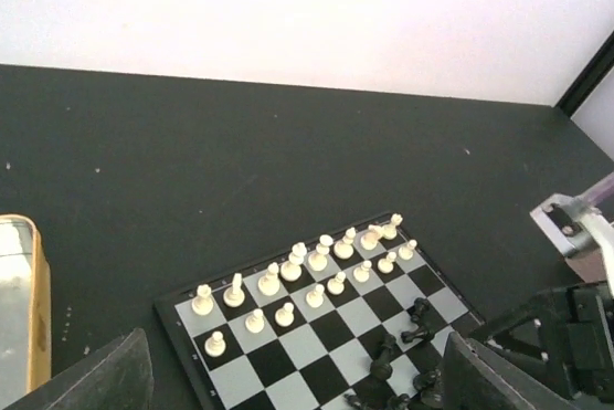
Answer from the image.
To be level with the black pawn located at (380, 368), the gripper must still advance 18.9 cm.
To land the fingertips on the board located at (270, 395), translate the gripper 2.3 cm to the left, 19.9 cm down and 16.5 cm forward.
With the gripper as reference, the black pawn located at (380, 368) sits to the right.
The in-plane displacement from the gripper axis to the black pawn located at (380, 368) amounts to 6.5 cm to the right and 19.4 cm down.
